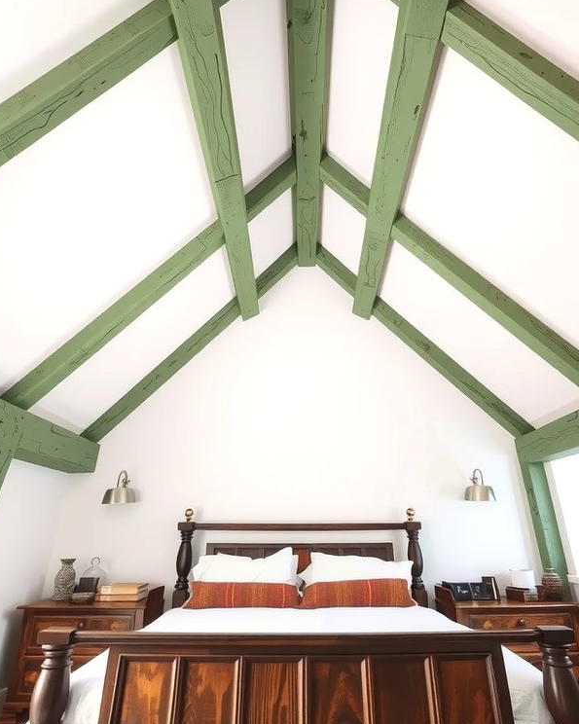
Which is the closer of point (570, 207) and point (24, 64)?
point (24, 64)

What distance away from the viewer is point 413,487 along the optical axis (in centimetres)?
386

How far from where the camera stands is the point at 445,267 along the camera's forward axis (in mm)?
2841

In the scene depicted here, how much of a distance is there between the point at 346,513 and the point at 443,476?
0.85 m

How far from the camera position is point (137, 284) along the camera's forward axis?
2956mm

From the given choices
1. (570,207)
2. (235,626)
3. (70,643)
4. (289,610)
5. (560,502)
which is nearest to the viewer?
(70,643)

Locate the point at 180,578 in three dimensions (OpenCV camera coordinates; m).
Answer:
(-0.79, 1.57, 3.56)

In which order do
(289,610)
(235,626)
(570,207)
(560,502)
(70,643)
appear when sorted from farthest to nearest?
(560,502), (289,610), (235,626), (570,207), (70,643)

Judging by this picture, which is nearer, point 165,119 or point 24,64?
point 24,64

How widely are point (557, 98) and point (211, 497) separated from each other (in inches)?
134

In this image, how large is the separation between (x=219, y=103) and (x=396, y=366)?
8.90ft

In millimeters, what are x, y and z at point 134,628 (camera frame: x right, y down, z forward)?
(-984, 1696, 3150)

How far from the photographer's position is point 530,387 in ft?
10.7

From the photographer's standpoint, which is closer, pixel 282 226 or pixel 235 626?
pixel 235 626

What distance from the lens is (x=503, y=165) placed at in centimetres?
213

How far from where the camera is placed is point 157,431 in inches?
159

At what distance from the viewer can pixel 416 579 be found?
3522 millimetres

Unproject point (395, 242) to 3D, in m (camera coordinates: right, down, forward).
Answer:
(0.74, -0.83, 3.20)

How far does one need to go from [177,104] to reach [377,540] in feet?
10.8

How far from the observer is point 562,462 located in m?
3.69

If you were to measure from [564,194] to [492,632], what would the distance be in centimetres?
179

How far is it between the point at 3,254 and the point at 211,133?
1116 mm

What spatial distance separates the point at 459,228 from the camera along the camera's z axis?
261 centimetres
